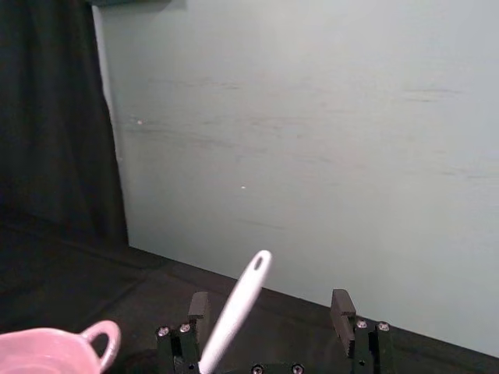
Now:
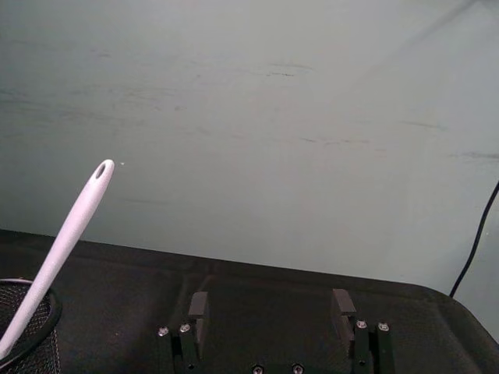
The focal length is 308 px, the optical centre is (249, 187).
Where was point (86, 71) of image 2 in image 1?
[217, 103]
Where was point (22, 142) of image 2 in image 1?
[162, 165]
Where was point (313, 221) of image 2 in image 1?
[450, 263]
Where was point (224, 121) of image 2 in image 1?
[348, 149]
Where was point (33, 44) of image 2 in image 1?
[175, 82]
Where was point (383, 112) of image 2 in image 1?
out of view
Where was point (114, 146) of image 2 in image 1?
[237, 171]
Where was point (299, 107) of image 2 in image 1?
[440, 135]
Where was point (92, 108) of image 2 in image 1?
[220, 136]
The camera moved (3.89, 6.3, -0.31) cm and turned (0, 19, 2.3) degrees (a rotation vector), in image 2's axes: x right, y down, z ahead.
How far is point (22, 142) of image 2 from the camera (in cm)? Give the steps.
In image 1: (162, 165)
Lens distortion: small
Without the rotation = (162, 165) rotated by (0, -19, -2.3) degrees = (34, 168)
Parallax in y = 168 − 142 = 26 px
Pixels from centre = 168 − 187 = -19 px
Depth = (focal length × move down − pixels from centre × move ahead) / parallax = (308 × 6.3 − (-19) × (-0.31)) / 26 = (1940.4 − 5.89) / 26 = 1934.51 / 26 = 74.4 cm
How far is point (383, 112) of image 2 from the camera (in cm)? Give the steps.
In image 1: out of view, so can't triangulate
Depth by eye ≈ 62.9 cm
